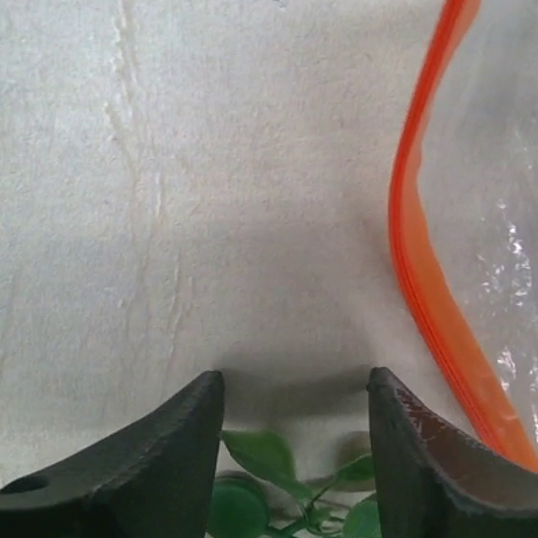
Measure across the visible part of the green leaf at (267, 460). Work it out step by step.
True span ≈ 1.4 cm
Edge pixels: (260, 477), (280, 436)
Span in the image = √((280 − 260)² + (477 − 436)²) = 46 px
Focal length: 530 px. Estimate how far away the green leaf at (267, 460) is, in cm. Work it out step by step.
Depth = focal length × true span / span in the image = 530 × 1.4 / 46 = 16.1 cm
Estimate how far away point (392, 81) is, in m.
0.127
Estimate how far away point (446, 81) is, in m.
0.128
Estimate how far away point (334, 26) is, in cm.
12.2
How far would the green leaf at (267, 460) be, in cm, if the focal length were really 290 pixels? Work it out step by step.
Depth = focal length × true span / span in the image = 290 × 1.4 / 46 = 8.8 cm
